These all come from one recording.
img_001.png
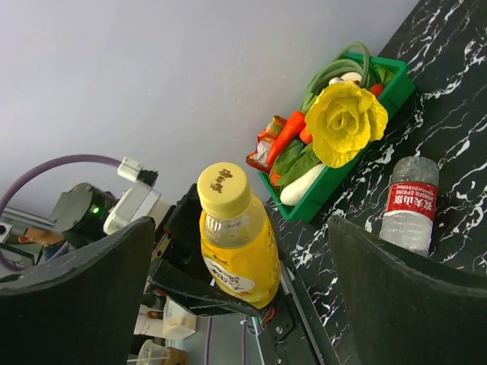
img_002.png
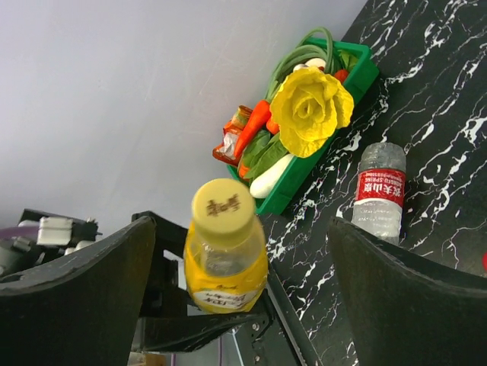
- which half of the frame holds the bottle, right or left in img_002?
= right
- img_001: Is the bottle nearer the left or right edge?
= right
